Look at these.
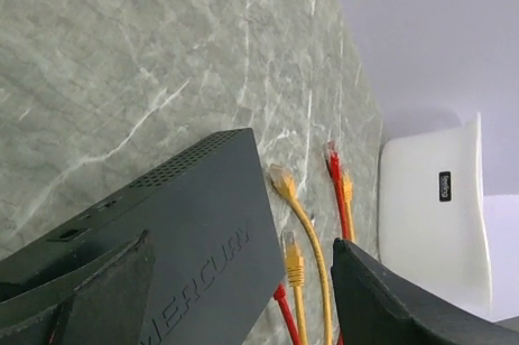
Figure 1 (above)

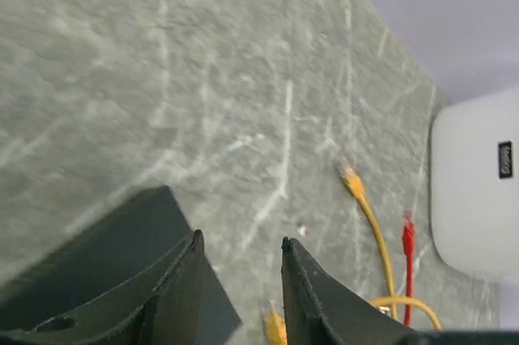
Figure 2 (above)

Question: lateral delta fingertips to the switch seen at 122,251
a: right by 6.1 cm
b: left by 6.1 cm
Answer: b

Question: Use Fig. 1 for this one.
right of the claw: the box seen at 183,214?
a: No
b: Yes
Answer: a

